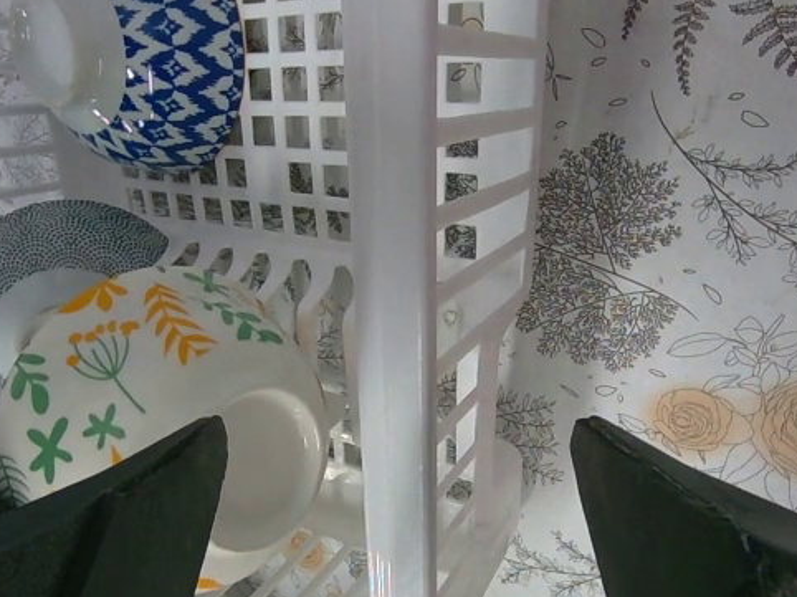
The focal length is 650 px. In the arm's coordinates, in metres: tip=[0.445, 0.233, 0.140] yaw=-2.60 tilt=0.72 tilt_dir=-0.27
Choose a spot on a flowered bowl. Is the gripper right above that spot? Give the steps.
Flowered bowl: pixel (134, 343)
Going straight down, the gripper lands at: (399, 414)
Error right in the image ≈ -0.093 m
Error up in the image ≈ -0.001 m
Image right, in the arm's axes = (cos(yaw), sin(yaw)) = (cos(-2.60), sin(-2.60)) = (-0.857, -0.516)
Image up, in the arm's axes = (-sin(yaw), cos(yaw)) = (0.516, -0.857)
Move = error right × image right + error up × image up = -0.093 × (-0.857, -0.516) + (-0.001) × (0.516, -0.857) = (0.079, 0.049) m
Goal = tip + move = (0.445, 0.233) + (0.079, 0.049) = (0.524, 0.282) m
Distance to move = √(0.079² + 0.049²) = 0.093 m
Lined up (within 0.02 m)? 0.093 ≥ 0.02, so no
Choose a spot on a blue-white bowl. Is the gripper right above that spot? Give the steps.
Blue-white bowl: pixel (126, 37)
Going straight down, the gripper lands at: (399, 414)
Error right in the image ≈ -0.176 m
Error up in the image ≈ 0.090 m
Image right, in the arm's axes = (cos(yaw), sin(yaw)) = (cos(-2.60), sin(-2.60)) = (-0.857, -0.516)
Image up, in the arm's axes = (-sin(yaw), cos(yaw)) = (0.516, -0.857)
Move = error right × image right + error up × image up = -0.176 × (-0.857, -0.516) + 0.090 × (0.516, -0.857) = (0.197, 0.014) m
Goal = tip + move = (0.445, 0.233) + (0.197, 0.014) = (0.642, 0.247) m
Distance to move = √(0.197² + 0.014²) = 0.197 m
Lined up (within 0.02 m)? 0.197 ≥ 0.02, so no
